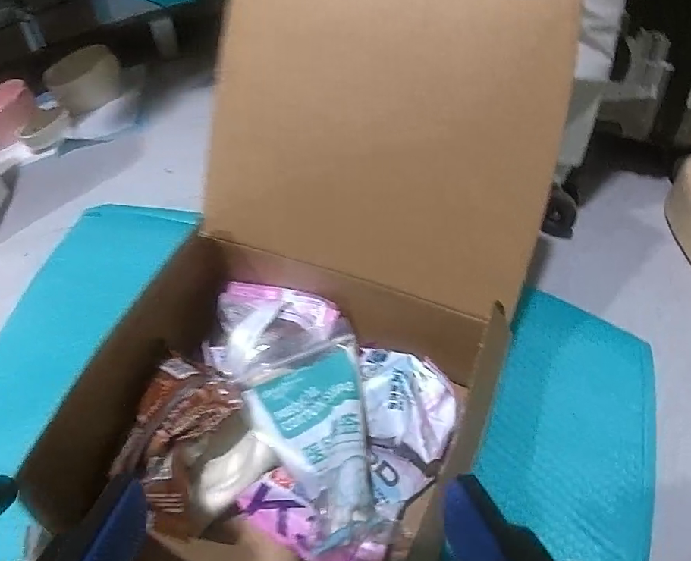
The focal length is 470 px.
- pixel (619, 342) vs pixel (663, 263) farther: pixel (663, 263)
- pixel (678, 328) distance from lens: 16 inches
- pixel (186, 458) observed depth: 10 inches
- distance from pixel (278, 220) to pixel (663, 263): 18 inches
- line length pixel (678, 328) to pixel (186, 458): 19 inches
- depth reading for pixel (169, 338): 13 inches
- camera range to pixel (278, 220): 13 inches
